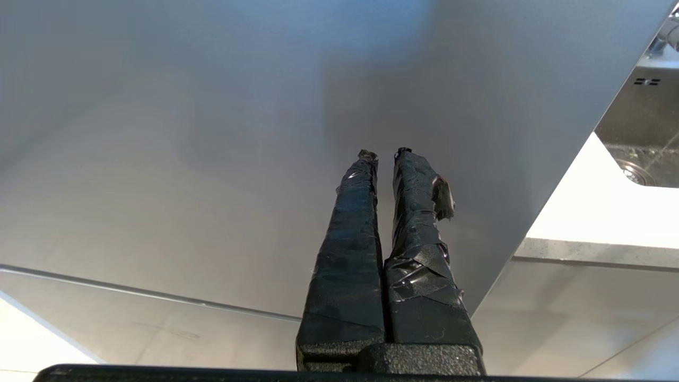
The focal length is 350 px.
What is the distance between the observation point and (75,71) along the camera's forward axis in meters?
0.181

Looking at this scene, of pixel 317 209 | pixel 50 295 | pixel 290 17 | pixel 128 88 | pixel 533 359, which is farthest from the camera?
pixel 533 359

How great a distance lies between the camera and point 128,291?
375mm

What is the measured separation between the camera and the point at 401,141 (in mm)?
184

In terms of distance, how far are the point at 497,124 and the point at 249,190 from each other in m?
0.153

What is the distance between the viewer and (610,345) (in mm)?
597

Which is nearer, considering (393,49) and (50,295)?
(393,49)

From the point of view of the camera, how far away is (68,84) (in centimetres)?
18.8

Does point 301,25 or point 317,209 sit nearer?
point 301,25

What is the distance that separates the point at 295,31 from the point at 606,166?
1.655 ft

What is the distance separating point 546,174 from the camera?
187 millimetres

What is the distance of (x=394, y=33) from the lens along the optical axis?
0.472 ft

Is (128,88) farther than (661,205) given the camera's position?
No

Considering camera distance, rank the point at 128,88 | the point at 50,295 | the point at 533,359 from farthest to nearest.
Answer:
the point at 533,359
the point at 50,295
the point at 128,88

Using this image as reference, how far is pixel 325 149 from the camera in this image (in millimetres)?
195

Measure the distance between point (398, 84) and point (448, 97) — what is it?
0.080 ft

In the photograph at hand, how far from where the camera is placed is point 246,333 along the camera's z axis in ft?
1.386

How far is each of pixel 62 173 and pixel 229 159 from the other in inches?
5.25

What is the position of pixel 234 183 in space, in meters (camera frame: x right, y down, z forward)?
(-0.068, -0.010, 0.225)

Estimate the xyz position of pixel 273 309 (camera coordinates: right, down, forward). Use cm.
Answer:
(-6.8, 11.6, 36.0)

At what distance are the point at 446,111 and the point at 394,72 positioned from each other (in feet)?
0.107

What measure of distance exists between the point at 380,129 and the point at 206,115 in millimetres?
96

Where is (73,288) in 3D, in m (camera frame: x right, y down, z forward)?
(-0.304, 0.103, 0.393)
